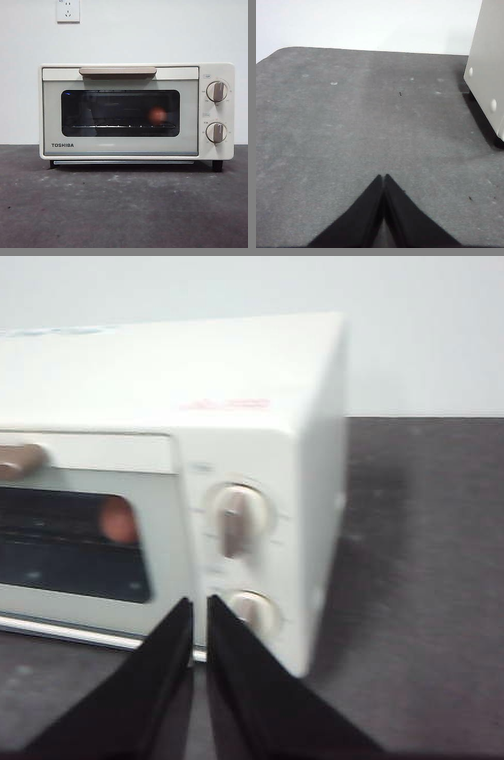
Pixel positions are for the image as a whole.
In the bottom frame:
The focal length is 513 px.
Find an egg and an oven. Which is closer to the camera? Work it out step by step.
Egg: pixel (120, 520), depth ≈ 34.9 cm
Oven: pixel (107, 387), depth ≈ 31.6 cm
Compare the depths: 31.6 < 34.9
Answer: oven
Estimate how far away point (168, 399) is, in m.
0.29
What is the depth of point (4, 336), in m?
0.47
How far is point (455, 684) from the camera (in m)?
0.34
